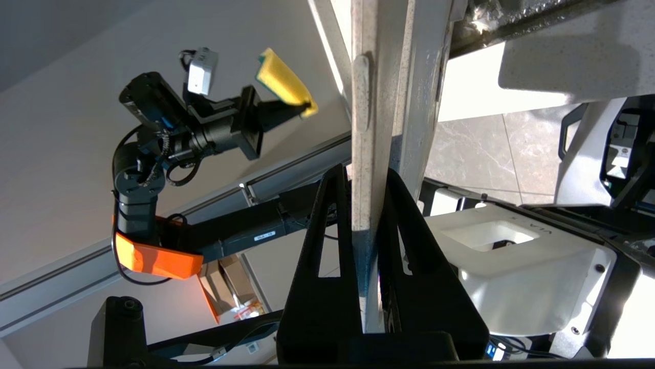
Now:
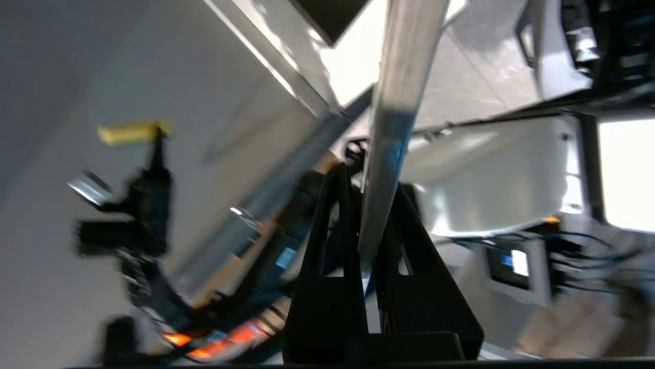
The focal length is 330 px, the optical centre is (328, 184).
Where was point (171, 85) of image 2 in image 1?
[229, 37]
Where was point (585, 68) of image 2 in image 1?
[608, 183]
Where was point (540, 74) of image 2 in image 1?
[566, 169]
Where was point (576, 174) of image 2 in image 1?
[592, 304]
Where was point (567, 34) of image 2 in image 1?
[608, 145]
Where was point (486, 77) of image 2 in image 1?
[513, 145]
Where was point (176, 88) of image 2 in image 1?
[232, 43]
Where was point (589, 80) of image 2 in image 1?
[610, 197]
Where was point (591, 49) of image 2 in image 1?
[623, 168]
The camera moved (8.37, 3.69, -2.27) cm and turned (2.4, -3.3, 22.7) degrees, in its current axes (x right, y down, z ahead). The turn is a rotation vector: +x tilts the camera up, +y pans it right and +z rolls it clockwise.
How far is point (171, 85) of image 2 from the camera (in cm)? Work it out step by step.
Same point in image 1: (229, 37)
Lens distortion: small
With the camera's turn undone = (229, 37) rotated by (-2.4, 3.3, -22.7) degrees = (206, 99)
Shift in x = 206 − 171 = 35 px
Pixels from centre = 206 − 328 = -122 px
Depth = (focal length × move right − pixels from centre × move ahead) ÷ shift = (330 × 8.37 − (-122) × (-2.27)) ÷ 35 = (2762.1 − 276.94) ÷ 35 = 2485.16 ÷ 35 = 71.0 cm
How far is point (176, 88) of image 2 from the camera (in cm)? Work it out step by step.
Same point in image 1: (232, 43)
Lens distortion: small
With the camera's turn undone = (232, 43) rotated by (-2.4, 3.3, -22.7) degrees = (211, 104)
Shift in x = 211 − 176 = 35 px
Pixels from centre = 211 − 328 = -117 px
Depth = (focal length × move right − pixels from centre × move ahead) ÷ shift = (330 × 8.37 − (-117) × (-2.27)) ÷ 35 = (2762.1 − 265.59) ÷ 35 = 2496.51 ÷ 35 = 71.3 cm
